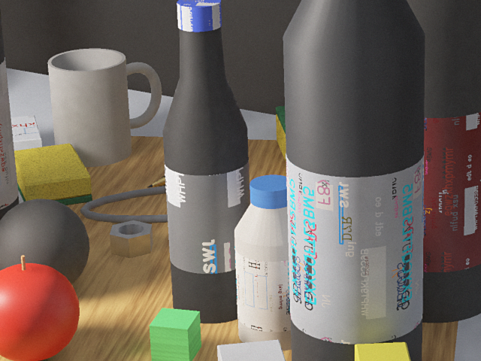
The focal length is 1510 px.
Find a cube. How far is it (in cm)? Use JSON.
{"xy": [175, 335], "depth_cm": 103.1}
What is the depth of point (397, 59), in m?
0.908
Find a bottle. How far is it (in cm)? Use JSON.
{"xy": [264, 264], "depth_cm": 102.7}
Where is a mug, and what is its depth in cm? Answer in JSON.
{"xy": [97, 103], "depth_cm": 137.3}
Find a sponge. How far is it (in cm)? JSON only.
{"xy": [52, 174], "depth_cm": 131.0}
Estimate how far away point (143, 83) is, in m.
1.788
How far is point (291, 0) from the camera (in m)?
1.636
